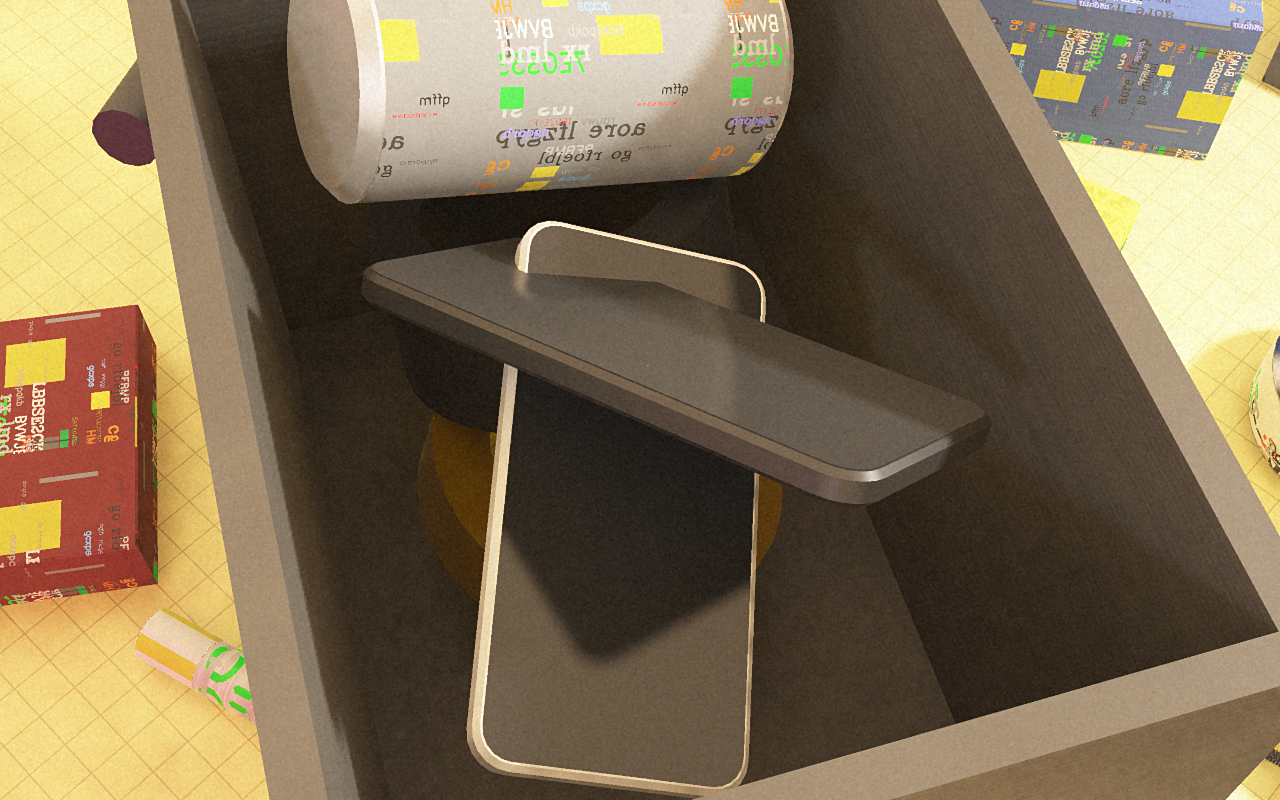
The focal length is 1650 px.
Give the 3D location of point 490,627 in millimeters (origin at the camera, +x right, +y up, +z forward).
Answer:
(-35, -53, 380)

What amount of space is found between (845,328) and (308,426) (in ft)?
0.627

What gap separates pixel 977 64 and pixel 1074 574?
4.97 inches

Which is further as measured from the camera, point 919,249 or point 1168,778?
point 919,249

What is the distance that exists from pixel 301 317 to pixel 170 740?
0.162 metres

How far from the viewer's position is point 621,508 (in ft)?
1.319

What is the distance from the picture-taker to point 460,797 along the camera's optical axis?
0.519m

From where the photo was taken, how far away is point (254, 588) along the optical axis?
318 mm

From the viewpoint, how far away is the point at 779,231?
598 mm

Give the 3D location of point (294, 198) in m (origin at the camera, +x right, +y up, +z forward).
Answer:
(-0.116, 0.068, 0.554)

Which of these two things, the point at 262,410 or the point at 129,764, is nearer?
the point at 262,410

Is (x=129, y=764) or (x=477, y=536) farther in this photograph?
(x=129, y=764)

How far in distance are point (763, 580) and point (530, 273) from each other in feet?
0.607

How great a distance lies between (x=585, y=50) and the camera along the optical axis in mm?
410

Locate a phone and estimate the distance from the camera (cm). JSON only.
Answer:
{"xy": [691, 371], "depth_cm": 36.7}

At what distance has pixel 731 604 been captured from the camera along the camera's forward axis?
403 mm

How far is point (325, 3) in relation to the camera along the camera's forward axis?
0.403 meters

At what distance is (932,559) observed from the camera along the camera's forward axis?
514 millimetres
